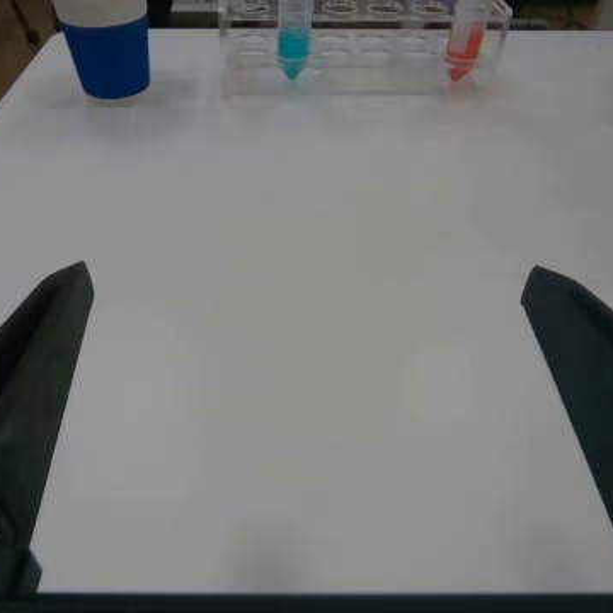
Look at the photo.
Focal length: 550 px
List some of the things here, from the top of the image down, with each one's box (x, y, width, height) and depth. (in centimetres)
1. blue paper cup: [54, 0, 96, 100], 43.1 cm
2. tube with red liquid: [446, 0, 46, 82], 44.6 cm
3. clear plastic tube rack: [218, 0, 293, 97], 48.2 cm

